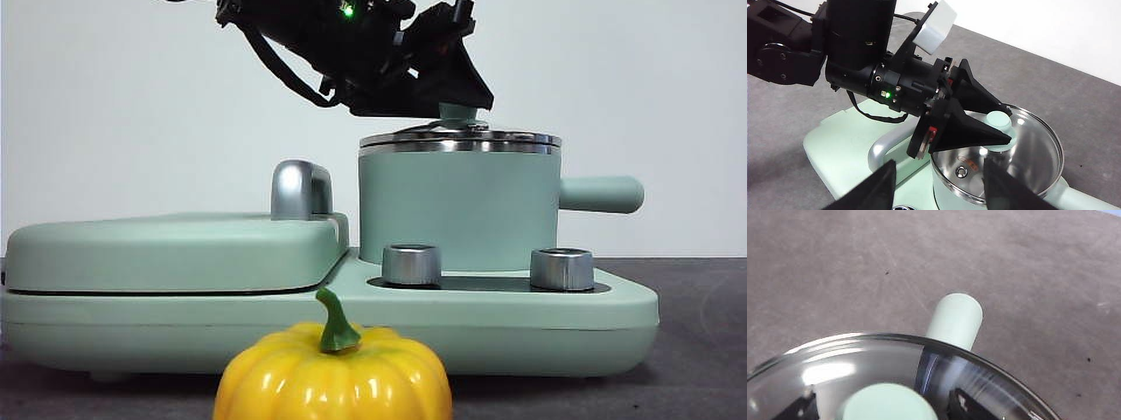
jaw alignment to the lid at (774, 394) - left 4.8 cm, down 2.3 cm
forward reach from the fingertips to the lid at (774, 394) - 3.2 cm
